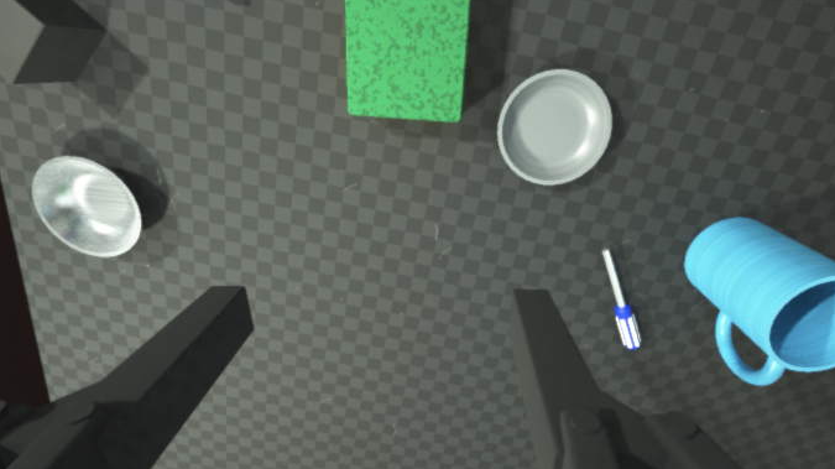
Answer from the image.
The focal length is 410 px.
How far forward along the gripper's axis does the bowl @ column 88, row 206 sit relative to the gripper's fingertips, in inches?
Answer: approximately 8.0in
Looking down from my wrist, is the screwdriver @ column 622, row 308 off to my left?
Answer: no
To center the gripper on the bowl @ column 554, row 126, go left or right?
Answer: right
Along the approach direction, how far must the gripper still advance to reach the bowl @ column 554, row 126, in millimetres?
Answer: approximately 198mm
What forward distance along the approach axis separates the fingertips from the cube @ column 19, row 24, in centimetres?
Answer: approximately 16.2cm
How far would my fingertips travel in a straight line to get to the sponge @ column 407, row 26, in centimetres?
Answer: approximately 19.2cm
